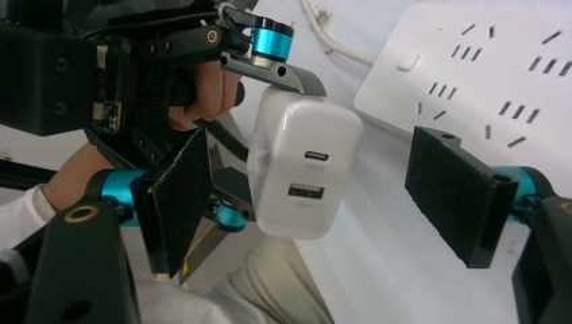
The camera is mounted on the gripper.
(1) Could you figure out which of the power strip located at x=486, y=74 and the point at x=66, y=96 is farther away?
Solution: the power strip located at x=486, y=74
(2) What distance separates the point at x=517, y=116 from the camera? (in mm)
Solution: roughly 146mm
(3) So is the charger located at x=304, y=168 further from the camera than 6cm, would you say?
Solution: yes
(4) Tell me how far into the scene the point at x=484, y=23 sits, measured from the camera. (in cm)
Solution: roughly 17.1cm
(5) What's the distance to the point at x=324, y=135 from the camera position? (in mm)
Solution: roughly 94mm
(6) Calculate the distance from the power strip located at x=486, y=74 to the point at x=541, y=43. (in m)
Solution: roughly 0.026m
